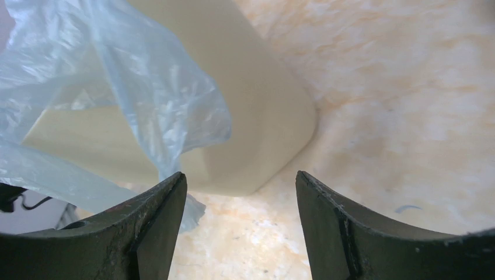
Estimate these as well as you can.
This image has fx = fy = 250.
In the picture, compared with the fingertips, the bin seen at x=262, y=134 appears higher.
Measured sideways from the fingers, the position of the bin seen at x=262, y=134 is 2.0 centimeters right.
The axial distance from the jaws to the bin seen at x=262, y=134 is 9.9 centimeters.
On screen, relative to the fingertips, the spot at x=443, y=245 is lower.
